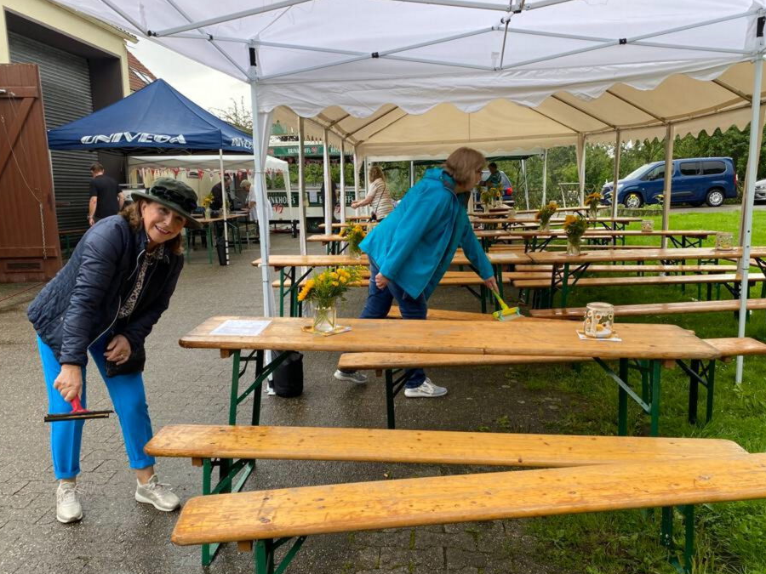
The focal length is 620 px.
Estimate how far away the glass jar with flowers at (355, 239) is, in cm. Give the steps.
Edge pixels: (353, 222), (353, 256)
True size ≈ 36.7 cm
Size in pixels = 256 − 222 = 34 px
Depth = focal length × true size ÷ size in pixels = 620 × 36.7 ÷ 34 = 669.2 cm
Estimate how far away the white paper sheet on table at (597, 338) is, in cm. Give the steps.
Edge pixels: (577, 335), (622, 339)
True size ≈ 23.0 cm
Size in pixels = √((622 − 577)² + (339 − 335)²) = 45 px
Depth = focal length × true size ÷ size in pixels = 620 × 23.0 ÷ 45 = 316.9 cm
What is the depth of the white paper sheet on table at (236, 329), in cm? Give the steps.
Edge pixels: (212, 329), (265, 329)
True size ≈ 29.6 cm
Size in pixels = 265 − 212 = 53 px
Depth = focal length × true size ÷ size in pixels = 620 × 29.6 ÷ 53 = 346.3 cm
